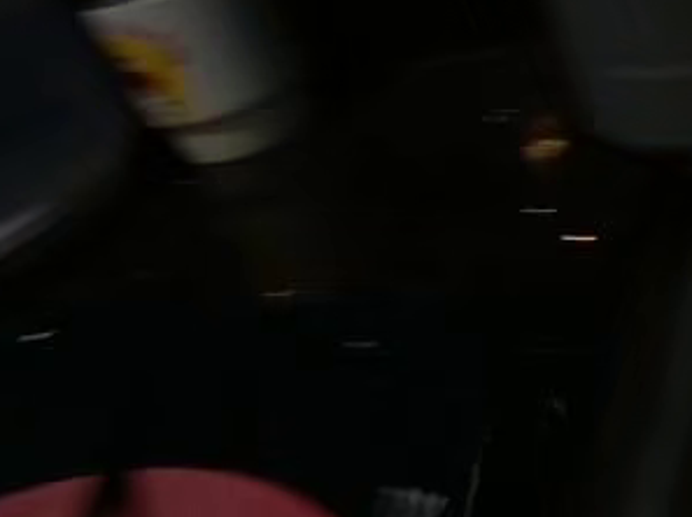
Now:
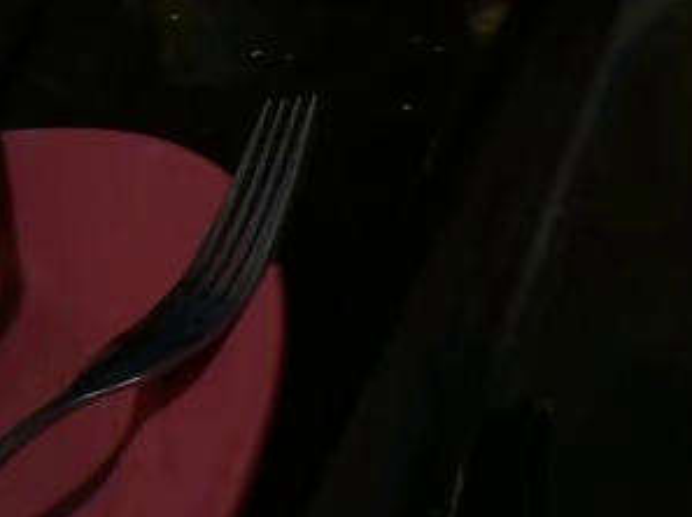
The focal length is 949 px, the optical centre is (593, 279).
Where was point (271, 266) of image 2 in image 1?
out of view
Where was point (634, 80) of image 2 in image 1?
out of view
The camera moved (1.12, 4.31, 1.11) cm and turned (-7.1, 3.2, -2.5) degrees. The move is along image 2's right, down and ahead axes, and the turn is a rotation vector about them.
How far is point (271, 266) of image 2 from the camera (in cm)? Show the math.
In image 1: out of view, so can't triangulate
Depth by eye ≈ 16.9 cm
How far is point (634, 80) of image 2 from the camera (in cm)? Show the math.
In image 1: out of view, so can't triangulate
Depth by eye ≈ 29.5 cm
